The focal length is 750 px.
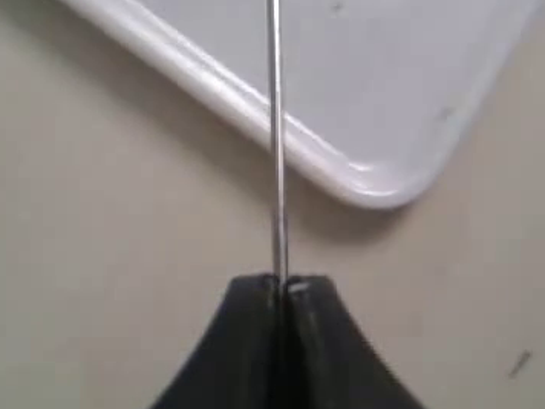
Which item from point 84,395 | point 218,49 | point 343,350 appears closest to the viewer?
point 343,350

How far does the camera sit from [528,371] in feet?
0.964

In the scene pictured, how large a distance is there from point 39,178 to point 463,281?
160mm

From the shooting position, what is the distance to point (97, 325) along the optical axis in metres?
0.252

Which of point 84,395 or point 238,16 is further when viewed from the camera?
point 238,16

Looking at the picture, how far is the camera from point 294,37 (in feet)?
0.932

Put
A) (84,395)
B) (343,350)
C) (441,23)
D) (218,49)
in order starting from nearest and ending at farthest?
(343,350), (84,395), (218,49), (441,23)

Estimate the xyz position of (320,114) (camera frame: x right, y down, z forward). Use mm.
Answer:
(18, -34, 283)

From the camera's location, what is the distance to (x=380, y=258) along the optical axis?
0.930ft

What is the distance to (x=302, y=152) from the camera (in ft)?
0.887

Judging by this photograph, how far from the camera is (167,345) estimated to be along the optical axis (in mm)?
257

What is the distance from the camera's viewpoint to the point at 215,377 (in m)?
0.087

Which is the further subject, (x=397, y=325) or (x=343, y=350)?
(x=397, y=325)

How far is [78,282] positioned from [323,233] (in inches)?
3.46

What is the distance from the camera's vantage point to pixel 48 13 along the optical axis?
0.858 ft

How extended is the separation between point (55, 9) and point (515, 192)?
19.0 centimetres

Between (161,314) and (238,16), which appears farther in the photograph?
(238,16)

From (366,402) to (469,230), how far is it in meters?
0.224

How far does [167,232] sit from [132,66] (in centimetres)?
6.1

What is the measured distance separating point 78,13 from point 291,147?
9.0 centimetres

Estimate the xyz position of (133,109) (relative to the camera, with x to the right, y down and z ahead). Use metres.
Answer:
(-0.049, -0.034, 0.265)

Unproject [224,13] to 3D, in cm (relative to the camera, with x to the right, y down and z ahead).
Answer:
(-1.8, -7.2, 27.7)

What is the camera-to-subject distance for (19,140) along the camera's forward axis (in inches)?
9.97
